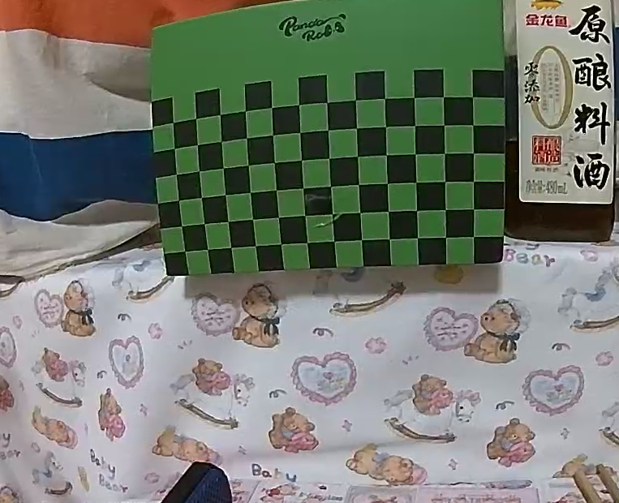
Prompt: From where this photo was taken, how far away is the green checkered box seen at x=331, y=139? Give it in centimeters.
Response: About 22.8 cm.

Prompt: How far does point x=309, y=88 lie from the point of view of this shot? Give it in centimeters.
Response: About 22.5 cm.

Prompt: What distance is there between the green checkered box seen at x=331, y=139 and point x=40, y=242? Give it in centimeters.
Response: About 23.1 cm.

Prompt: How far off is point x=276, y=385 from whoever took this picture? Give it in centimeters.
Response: About 28.2 cm.

